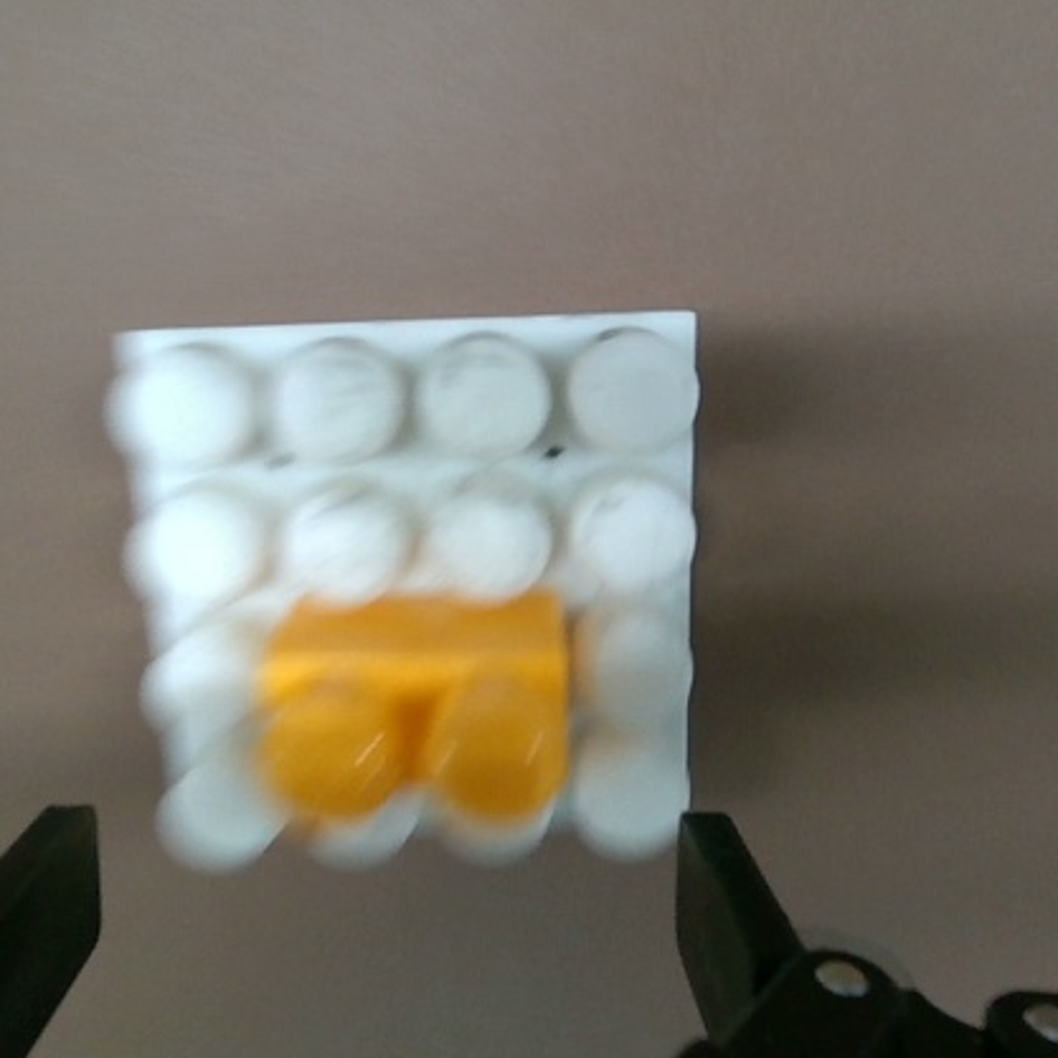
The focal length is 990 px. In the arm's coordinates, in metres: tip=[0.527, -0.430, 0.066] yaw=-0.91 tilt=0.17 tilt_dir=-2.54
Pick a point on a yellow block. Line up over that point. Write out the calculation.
Yellow block: pixel (412, 701)
Spot straight below the gripper: (403, 732)
Offset right in the image ≈ 0.001 m
Offset up in the image ≈ 0.003 m
Image right, in the arm's axes = (cos(yaw), sin(yaw)) = (cos(-0.91), sin(-0.91)) = (0.614, -0.790)
Image up, in the arm's axes = (-sin(yaw), cos(yaw)) = (0.790, 0.614)
Move = offset right × image right + offset up × image up = 0.001 × (0.614, -0.790) + 0.003 × (0.790, 0.614) = (0.003, 0.001) m
New position = tip + move = (0.527, -0.430) + (0.003, 0.001) = (0.530, -0.429) m
Length of the move = √(0.003² + 0.001²) = 0.003 m
Lined up to begin with (within 0.02 m)? 0.003 < 0.02, so yes
